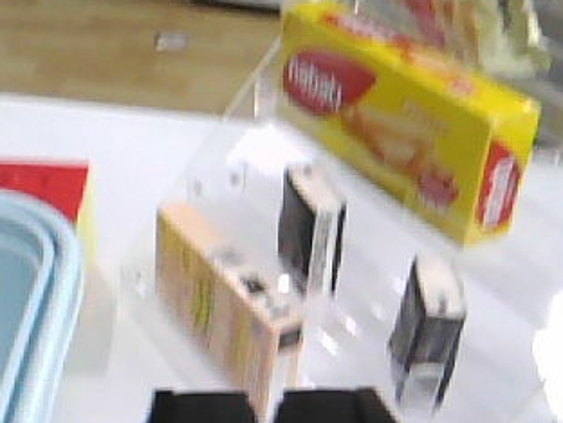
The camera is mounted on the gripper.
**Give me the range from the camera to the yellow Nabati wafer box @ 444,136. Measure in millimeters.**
Around 491 millimeters.

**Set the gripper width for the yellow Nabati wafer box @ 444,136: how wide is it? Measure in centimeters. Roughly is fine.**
Just about 9 centimeters.

